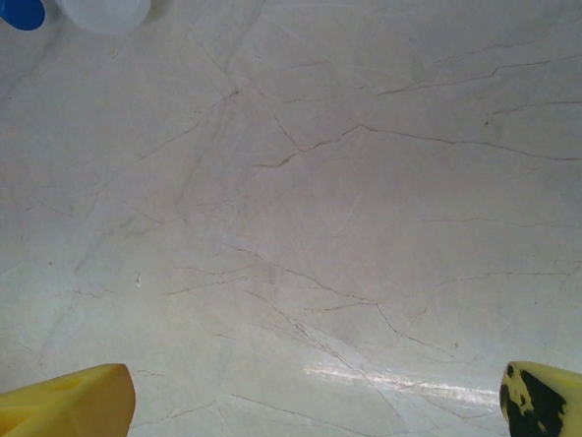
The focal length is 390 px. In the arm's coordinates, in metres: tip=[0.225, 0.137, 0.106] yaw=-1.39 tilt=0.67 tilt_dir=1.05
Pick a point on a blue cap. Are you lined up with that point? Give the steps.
Blue cap: at (25, 15)
Going straight down, the gripper lands at: (425, 305)
Gap right in the image: about -0.292 m
Gap up in the image: about 0.196 m
Image right, in the arm's axes = (cos(yaw), sin(yaw)) = (cos(-1.39), sin(-1.39)) = (0.180, -0.984)
Image up, in the arm's axes = (-sin(yaw), cos(yaw)) = (0.984, 0.180)
Move = gap right * image right + gap up * image up = -0.292 * (0.180, -0.984) + 0.196 * (0.984, 0.180) = (0.140, 0.323) m
Goal = tip + move = (0.225, 0.137) + (0.140, 0.323) = (0.365, 0.460) m
Length of the move = sqrt(0.140^2 + 0.323^2) = 0.352 m
Lined up (within 0.02 m)? 0.352 >= 0.02, so no
